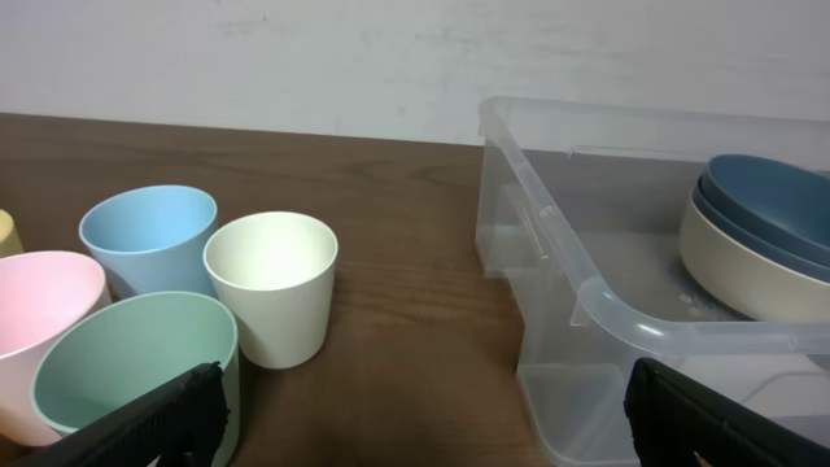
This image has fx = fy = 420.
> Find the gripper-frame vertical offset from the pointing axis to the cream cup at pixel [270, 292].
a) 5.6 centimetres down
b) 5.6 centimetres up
a)
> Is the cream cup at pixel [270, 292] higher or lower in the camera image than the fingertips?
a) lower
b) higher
b)
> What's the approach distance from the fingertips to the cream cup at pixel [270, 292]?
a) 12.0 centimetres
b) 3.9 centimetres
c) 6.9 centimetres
a)
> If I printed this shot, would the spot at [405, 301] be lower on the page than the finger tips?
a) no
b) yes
a)
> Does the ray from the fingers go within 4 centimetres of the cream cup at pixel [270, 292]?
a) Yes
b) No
b)
